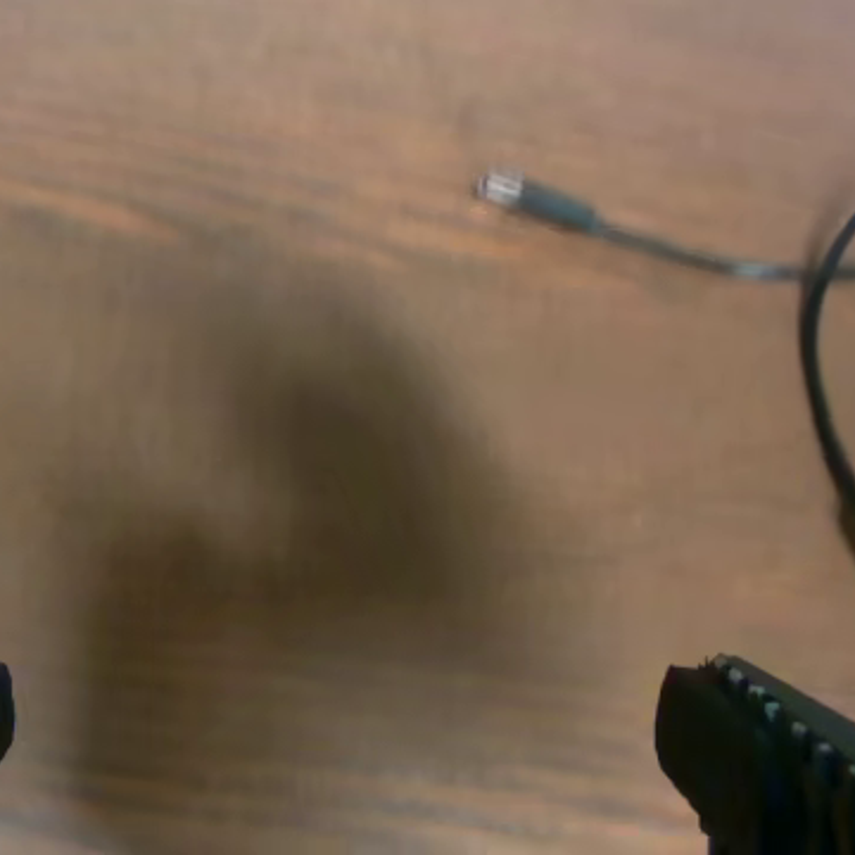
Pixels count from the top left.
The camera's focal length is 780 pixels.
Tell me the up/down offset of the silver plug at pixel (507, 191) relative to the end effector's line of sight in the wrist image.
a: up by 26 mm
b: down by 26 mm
a

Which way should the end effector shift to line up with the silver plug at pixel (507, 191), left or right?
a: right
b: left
a

